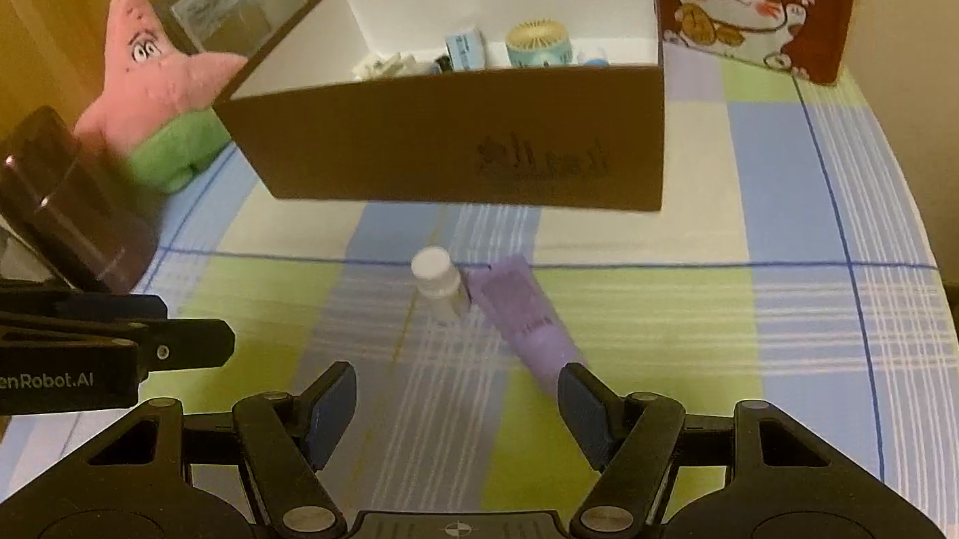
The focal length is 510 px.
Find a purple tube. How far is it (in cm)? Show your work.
Location: (505, 288)
Endpoints: (505, 339), (554, 310)
Size in pixels = √((554 − 505)² + (339 − 310)²) = 57 px
Real size ≈ 3.2 cm
Distance from the camera = focal length × real size / size in pixels = 510 × 3.2 / 57 = 28.6 cm
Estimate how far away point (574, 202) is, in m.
0.351
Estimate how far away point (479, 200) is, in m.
0.379
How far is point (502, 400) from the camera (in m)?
0.282
